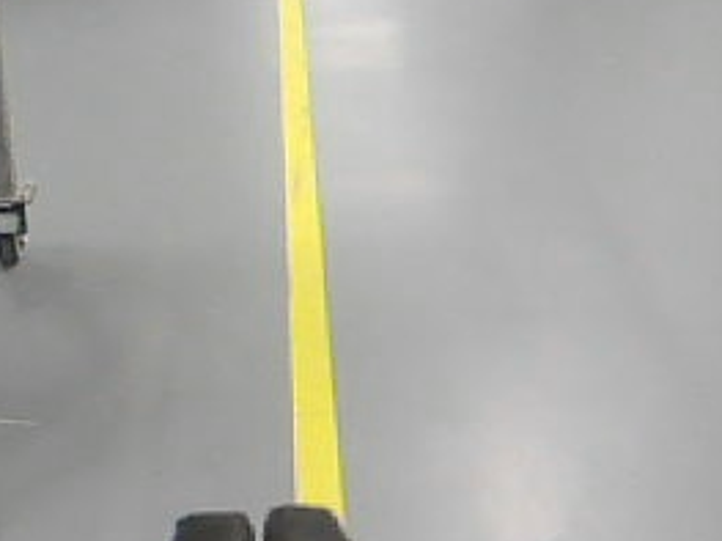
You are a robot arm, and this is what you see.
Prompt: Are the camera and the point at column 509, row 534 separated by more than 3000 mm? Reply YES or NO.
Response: NO

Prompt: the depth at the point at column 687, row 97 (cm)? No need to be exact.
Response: 283 cm

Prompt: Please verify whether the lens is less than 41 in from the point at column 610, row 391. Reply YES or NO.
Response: NO

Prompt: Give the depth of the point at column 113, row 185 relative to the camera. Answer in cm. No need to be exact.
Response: 241 cm

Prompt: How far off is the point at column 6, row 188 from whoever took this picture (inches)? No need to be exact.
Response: 84 in

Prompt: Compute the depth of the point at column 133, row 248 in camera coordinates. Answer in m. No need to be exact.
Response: 2.19 m

